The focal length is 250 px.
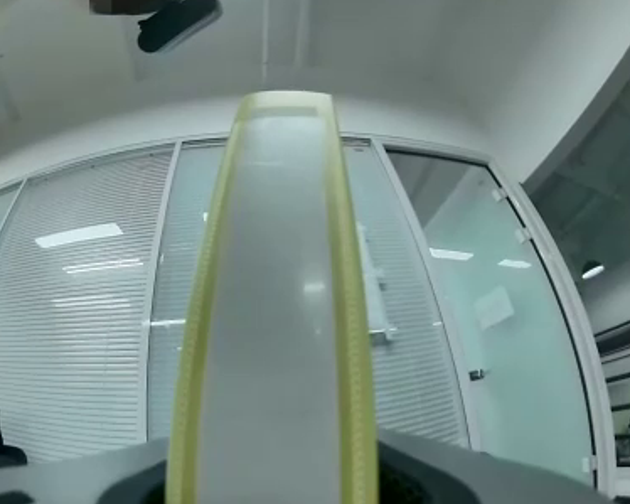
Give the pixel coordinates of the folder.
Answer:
(268, 376)

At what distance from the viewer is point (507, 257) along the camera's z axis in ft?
4.390

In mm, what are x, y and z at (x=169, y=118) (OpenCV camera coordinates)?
(-902, -896, 1433)

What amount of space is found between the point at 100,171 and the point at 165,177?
0.463 meters

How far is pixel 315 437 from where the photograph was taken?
0.057 m

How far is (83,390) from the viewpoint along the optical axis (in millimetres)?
568

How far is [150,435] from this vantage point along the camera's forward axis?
551 millimetres

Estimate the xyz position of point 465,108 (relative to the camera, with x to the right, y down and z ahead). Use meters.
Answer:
(1.400, -1.360, 2.137)

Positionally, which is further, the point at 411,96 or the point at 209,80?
the point at 411,96

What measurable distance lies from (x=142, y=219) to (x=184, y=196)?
0.723 ft

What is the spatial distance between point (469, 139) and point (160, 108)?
7.354ft

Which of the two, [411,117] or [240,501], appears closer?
[240,501]

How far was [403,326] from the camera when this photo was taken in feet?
2.966

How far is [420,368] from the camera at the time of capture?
0.825 m

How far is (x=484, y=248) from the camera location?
1.327 meters

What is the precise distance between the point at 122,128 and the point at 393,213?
1728mm

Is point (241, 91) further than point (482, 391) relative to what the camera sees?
Yes

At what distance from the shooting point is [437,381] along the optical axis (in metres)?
0.807
